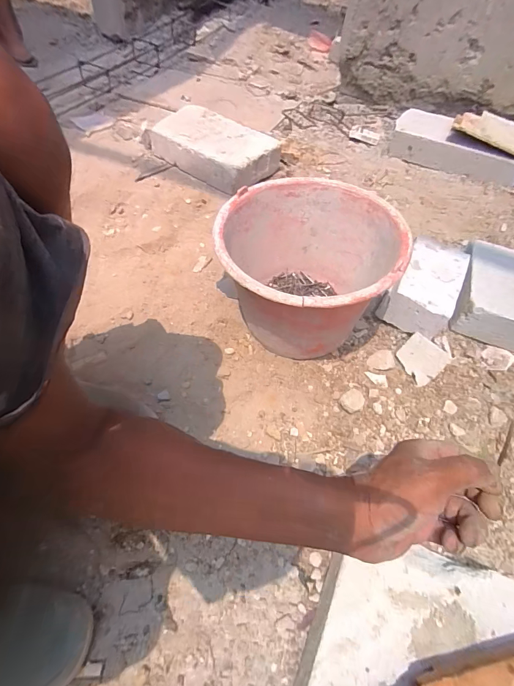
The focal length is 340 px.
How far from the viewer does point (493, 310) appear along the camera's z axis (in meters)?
0.589

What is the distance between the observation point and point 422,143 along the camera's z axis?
3.230ft

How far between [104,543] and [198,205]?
71.7 cm

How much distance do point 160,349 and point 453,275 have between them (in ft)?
1.790

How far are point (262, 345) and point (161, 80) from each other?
4.287ft

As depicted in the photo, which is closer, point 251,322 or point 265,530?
point 265,530

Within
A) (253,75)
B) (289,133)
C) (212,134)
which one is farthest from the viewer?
(253,75)

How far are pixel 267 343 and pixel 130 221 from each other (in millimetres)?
462

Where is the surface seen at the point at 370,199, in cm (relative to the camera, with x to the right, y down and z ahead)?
(18.1, -22.8, 55.1)

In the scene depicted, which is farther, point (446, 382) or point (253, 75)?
point (253, 75)

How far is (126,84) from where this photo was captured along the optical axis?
1277 millimetres

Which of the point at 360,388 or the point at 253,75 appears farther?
the point at 253,75

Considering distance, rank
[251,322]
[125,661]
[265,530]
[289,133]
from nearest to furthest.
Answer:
[265,530] < [125,661] < [251,322] < [289,133]

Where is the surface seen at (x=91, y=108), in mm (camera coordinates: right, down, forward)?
(-554, -785, 1155)

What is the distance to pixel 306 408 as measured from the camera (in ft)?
1.842

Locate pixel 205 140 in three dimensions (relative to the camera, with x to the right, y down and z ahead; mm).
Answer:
(-133, -522, 890)

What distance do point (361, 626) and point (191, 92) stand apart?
61.21 inches

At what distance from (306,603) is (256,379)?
0.311 m

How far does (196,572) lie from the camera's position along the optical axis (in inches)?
17.34

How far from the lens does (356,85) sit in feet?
3.784

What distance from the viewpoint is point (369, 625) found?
14.18 inches

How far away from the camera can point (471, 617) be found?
36.5 centimetres

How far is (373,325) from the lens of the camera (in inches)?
25.58
